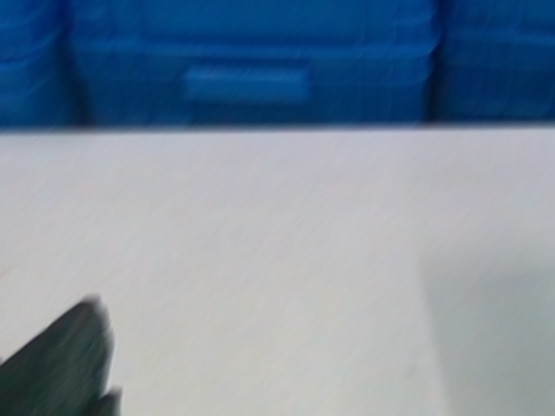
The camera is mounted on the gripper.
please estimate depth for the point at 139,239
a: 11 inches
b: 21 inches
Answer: b
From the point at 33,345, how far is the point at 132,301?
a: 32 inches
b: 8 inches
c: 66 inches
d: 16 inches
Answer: d
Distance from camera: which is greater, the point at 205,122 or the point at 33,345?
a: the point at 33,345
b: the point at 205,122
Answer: b
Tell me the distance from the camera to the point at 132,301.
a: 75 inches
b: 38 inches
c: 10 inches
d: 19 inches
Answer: d
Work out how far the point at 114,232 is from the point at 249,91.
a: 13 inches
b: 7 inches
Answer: b
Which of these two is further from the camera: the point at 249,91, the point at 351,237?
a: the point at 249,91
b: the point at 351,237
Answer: a
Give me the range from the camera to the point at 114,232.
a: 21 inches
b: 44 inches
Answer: a
